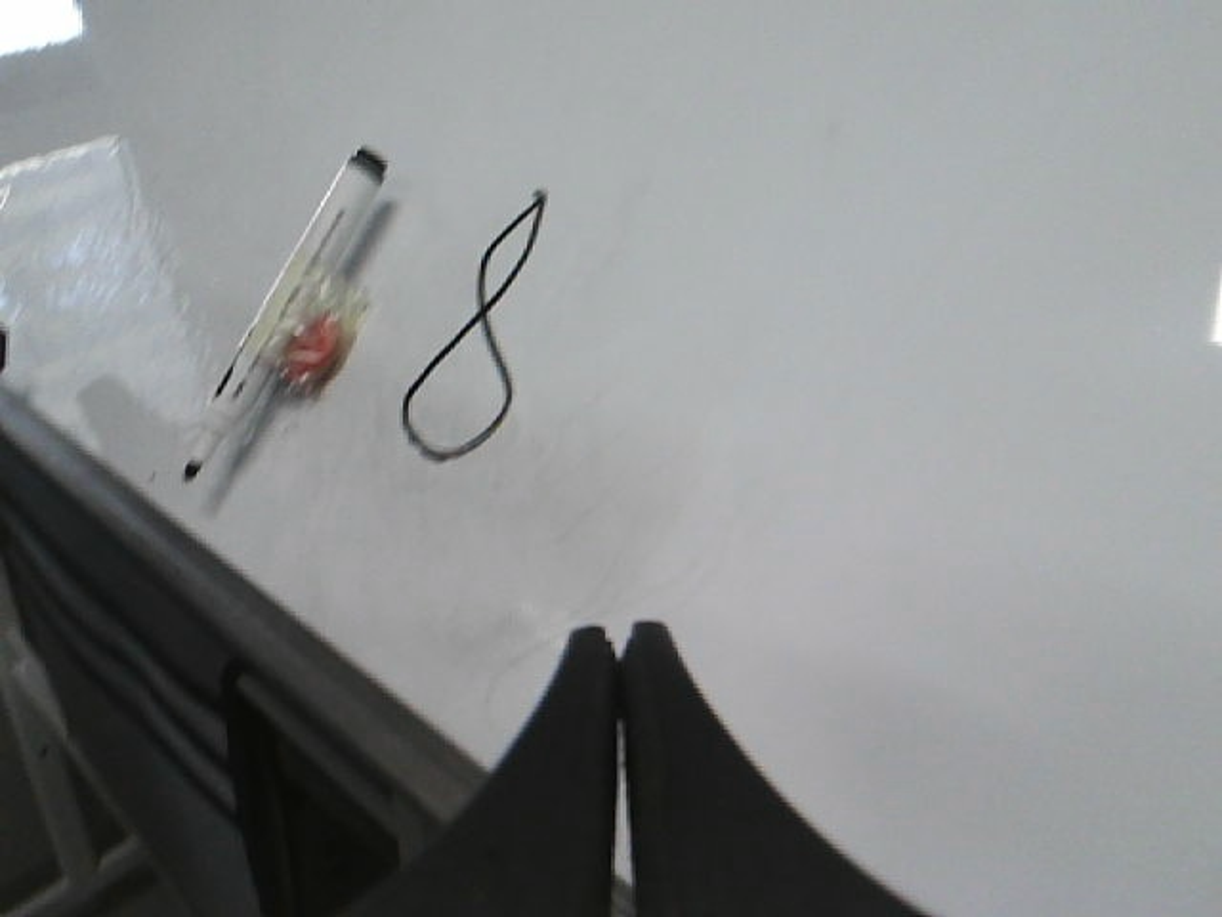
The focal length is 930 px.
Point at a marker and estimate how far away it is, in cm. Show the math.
Position in the image: (283, 312)
Opposite edges: (188, 477), (376, 155)
Size in pixels = sqrt((376 - 188)^2 + (477 - 155)^2) = 373 px
True size ≈ 15.2 cm
Depth = focal length * true size / size in pixels = 930 * 15.2 / 373 = 37.9 cm
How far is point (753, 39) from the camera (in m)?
0.318
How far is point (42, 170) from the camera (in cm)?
60.4
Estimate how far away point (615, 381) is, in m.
0.290
